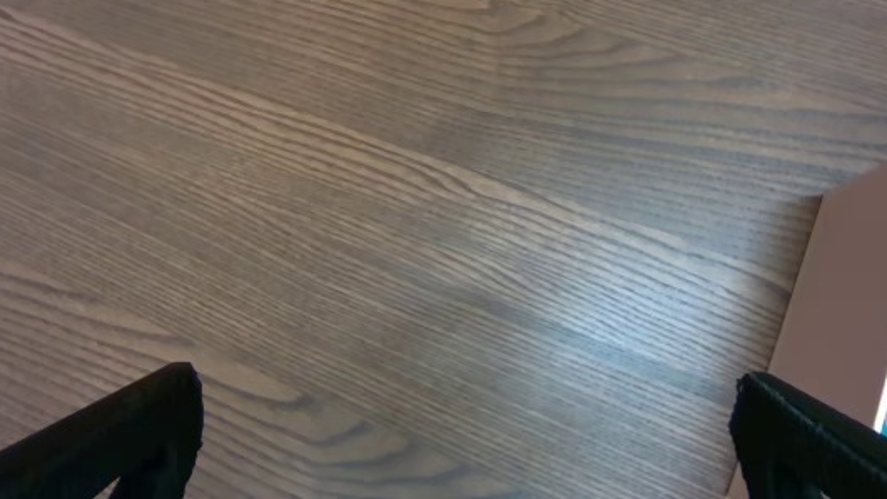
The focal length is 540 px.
To line up with the container at column 856, row 299, the gripper must shift right.
The approach-axis offset between the TCP and the container at column 856, row 299 is 12.9 cm.
